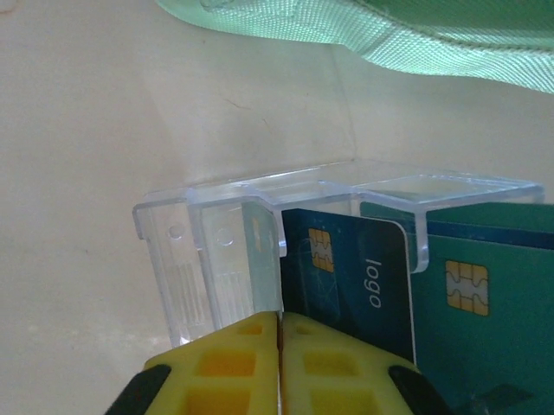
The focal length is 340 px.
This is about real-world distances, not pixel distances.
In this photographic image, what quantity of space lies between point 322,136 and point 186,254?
82mm

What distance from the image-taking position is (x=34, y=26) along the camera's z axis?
0.135 meters

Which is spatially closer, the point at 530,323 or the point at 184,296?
the point at 530,323

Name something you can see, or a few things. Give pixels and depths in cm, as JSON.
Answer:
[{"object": "mint-green zip case", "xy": [415, 26], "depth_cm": 9.3}]

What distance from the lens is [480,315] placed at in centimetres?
6.8

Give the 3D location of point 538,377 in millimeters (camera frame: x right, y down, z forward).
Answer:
(47, 30, 60)

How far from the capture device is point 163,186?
15.1 centimetres

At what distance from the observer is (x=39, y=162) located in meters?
0.146

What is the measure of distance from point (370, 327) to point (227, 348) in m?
0.032

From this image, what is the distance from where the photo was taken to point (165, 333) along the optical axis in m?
0.165

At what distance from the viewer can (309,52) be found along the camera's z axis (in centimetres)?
14.5

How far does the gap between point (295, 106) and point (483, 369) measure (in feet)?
0.381

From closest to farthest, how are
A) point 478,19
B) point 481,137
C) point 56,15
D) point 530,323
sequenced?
point 530,323 → point 478,19 → point 56,15 → point 481,137

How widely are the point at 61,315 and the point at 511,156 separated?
22.7 centimetres

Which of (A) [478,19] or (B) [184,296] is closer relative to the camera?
(A) [478,19]

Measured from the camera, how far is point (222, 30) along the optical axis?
0.137 meters

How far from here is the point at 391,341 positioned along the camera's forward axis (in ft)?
0.234

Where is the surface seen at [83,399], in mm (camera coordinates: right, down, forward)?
(-96, 96, 168)
